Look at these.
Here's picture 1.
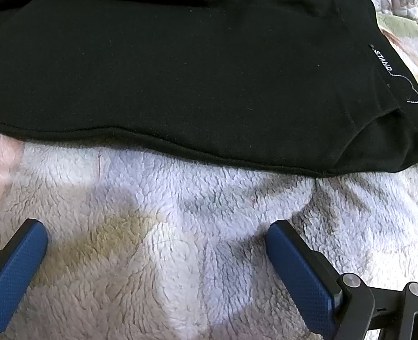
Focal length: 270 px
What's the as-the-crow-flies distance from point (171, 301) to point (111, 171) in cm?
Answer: 6.4cm.
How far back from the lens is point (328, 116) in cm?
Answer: 15.3cm.
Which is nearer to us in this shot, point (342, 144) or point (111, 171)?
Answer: Point (111, 171).
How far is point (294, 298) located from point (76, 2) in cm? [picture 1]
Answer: 27.5cm.
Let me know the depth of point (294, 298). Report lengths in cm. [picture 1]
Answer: 8.5cm.
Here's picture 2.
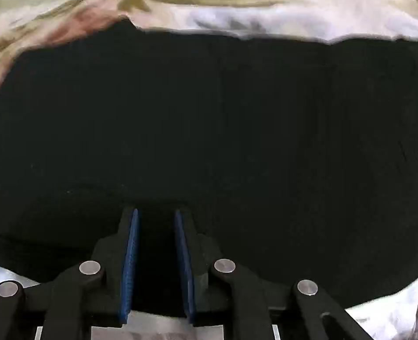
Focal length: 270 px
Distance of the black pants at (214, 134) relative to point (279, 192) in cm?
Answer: 4.9cm.
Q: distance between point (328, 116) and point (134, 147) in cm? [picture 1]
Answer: 11.5cm.
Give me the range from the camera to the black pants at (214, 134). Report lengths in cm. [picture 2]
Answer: 14.9cm.
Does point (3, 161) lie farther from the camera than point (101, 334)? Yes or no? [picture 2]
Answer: Yes.
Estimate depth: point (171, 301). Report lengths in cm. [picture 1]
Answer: 9.0cm.
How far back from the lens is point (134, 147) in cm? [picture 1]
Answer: 12.6cm.
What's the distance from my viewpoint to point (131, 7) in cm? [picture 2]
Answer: 28.0cm.
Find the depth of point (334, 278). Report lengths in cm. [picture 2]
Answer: 10.7cm.
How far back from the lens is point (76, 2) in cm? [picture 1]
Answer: 19.6cm.
